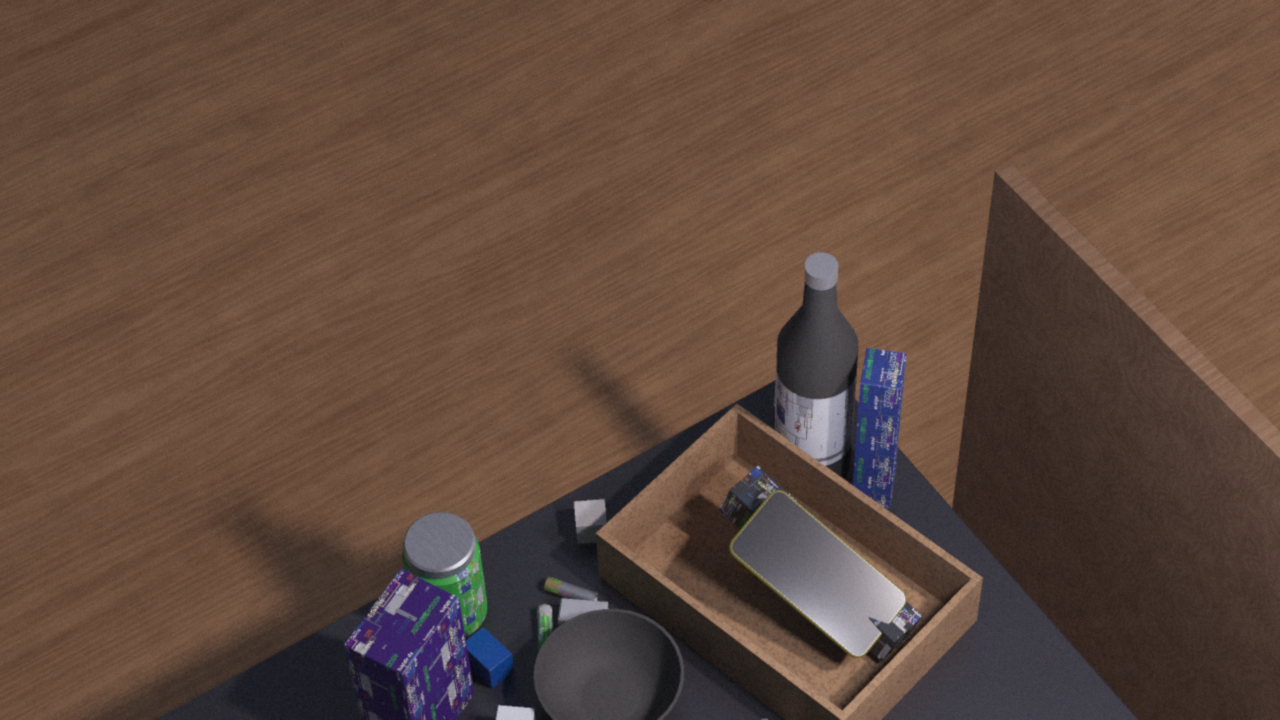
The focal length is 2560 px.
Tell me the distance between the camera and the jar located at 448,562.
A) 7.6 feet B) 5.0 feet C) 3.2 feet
A)
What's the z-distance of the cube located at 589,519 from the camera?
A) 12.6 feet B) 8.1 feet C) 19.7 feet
B)
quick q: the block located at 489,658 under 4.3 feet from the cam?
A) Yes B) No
B)
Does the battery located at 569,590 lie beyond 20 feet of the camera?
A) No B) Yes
A)
